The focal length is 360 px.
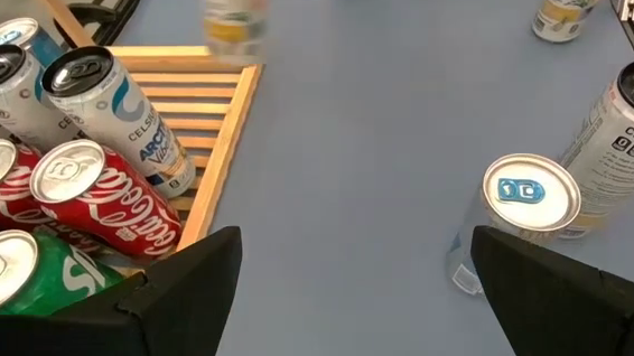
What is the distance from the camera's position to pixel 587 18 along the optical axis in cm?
42.4

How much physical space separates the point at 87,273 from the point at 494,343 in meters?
0.301

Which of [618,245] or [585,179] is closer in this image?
[585,179]

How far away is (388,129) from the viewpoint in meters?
0.403

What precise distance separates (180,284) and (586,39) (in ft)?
1.828

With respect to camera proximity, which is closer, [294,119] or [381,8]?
[294,119]

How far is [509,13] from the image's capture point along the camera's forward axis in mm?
488

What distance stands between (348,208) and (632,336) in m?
0.298

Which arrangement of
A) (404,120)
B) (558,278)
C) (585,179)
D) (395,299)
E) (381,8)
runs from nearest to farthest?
(558,278) < (585,179) < (395,299) < (404,120) < (381,8)

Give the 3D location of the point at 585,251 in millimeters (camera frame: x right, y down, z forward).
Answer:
(232, 63, 307)

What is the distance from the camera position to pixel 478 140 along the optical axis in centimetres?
38.1

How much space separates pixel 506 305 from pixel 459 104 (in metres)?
0.362

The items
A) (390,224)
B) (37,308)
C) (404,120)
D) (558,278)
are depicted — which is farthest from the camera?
(404,120)

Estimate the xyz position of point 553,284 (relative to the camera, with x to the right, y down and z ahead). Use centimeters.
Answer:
(4.8, 2.2, 7.3)

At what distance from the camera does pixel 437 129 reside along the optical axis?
0.396 metres

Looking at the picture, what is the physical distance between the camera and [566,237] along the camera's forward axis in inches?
12.25

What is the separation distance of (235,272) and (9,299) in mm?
186

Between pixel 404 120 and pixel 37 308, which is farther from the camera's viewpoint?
pixel 404 120

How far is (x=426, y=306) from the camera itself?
0.296 metres

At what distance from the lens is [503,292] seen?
9.0 cm

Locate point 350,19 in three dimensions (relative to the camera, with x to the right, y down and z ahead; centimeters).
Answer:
(4.8, -22.8, 52.1)

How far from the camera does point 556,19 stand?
0.426m

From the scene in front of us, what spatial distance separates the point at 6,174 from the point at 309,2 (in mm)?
452
